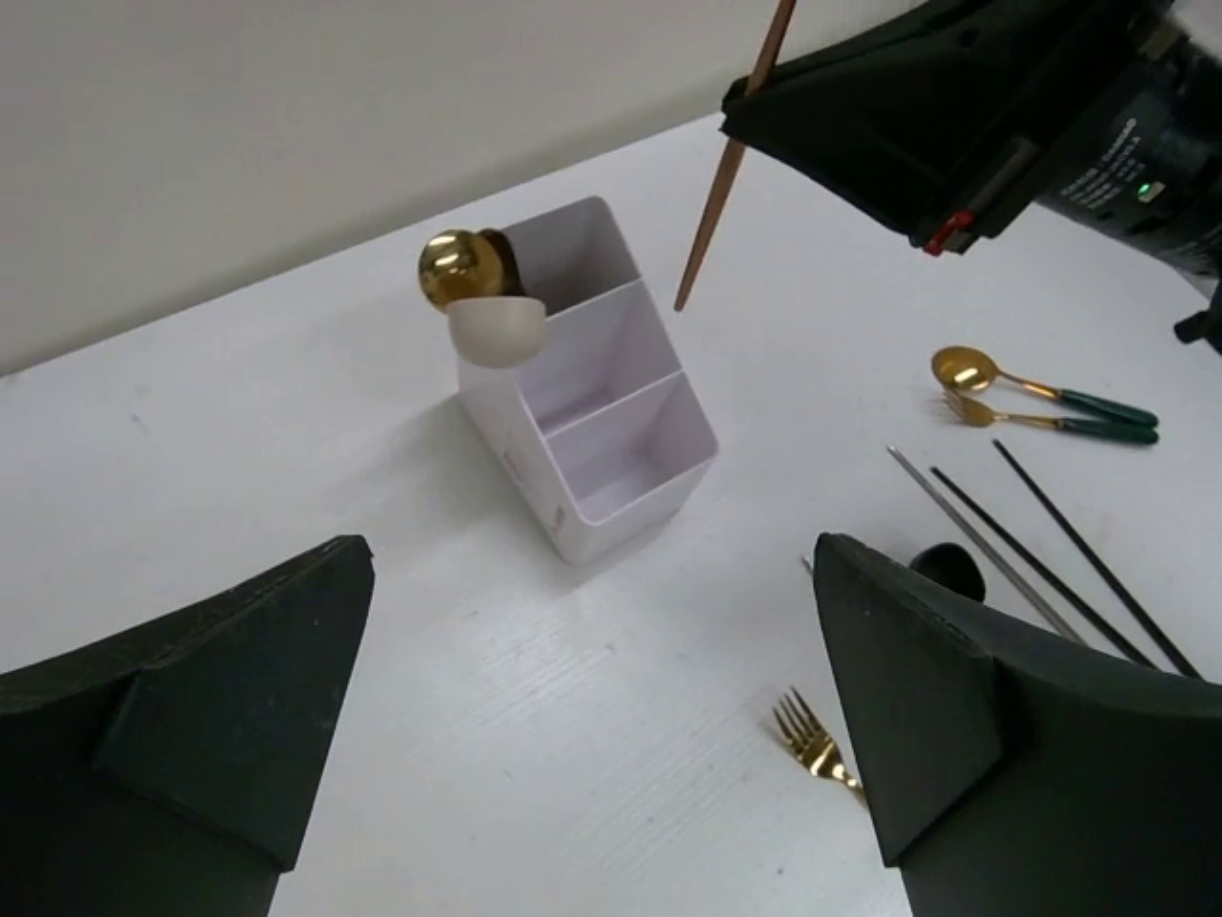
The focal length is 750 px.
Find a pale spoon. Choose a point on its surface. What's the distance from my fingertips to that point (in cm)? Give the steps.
Where the fingertips would meet: at (587, 550), depth ≈ 14.9 cm
Pale spoon: at (501, 329), depth ≈ 33.2 cm
Ahead = object depth - fingertip depth = 33.2 - 14.9 = 18.3 cm
Right of the fingertips ≈ -4.5 cm
Down from the fingertips ≈ -7.8 cm
Total distance = sqrt(ahead^2 + right^2 + down^2) = sqrt(18.3^2 + (-4.5)^2 + (-7.8)^2) = 20.4 cm
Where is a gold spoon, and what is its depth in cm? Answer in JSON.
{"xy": [457, 270], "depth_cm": 34.6}
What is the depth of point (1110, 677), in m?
0.075
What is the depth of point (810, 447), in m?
0.519
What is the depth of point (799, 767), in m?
0.421
